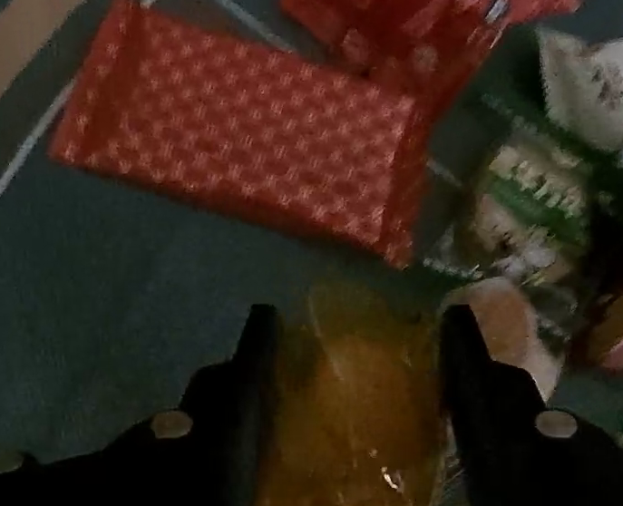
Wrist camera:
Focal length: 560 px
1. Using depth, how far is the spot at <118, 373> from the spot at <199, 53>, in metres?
0.103 metres
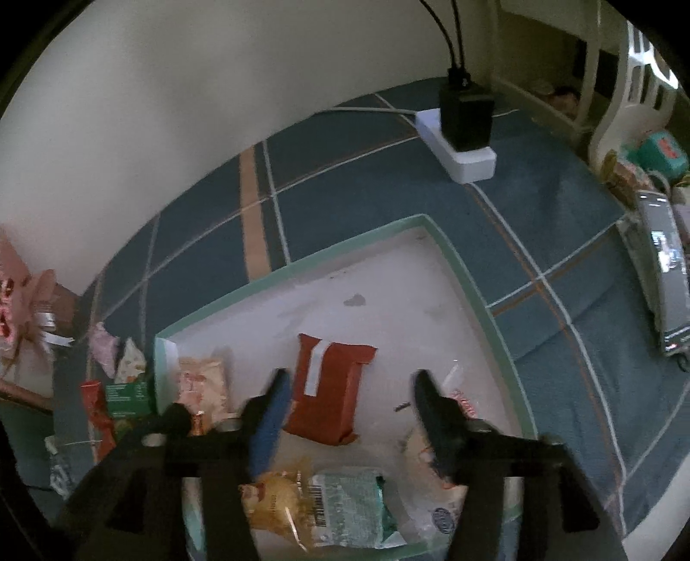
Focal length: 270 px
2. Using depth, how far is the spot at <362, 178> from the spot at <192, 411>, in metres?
0.273 metres
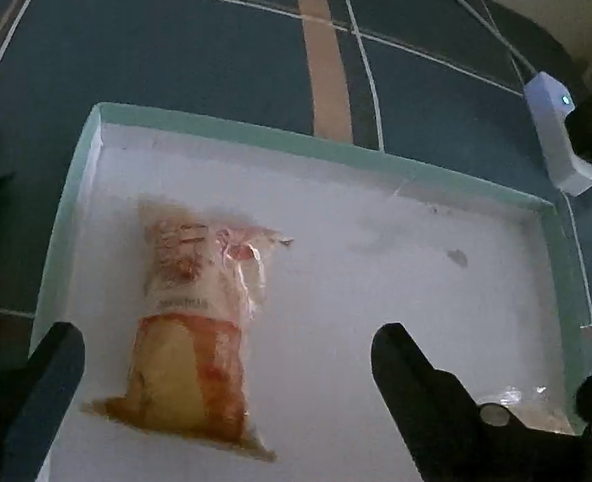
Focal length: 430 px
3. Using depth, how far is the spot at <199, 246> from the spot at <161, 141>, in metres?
0.071 metres
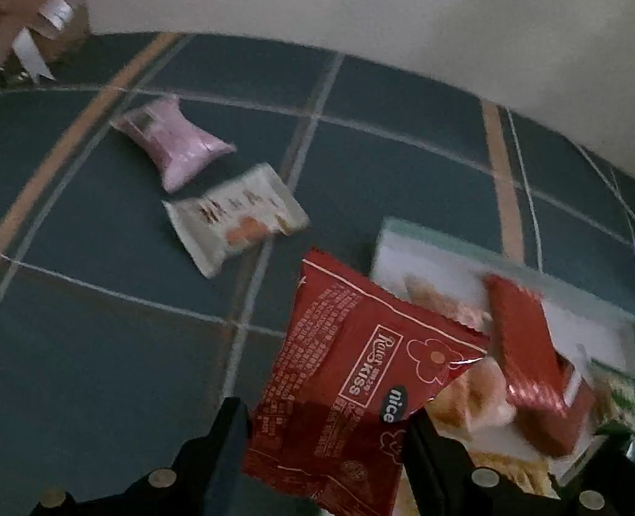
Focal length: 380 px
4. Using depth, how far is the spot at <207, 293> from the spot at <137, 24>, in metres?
0.438 metres
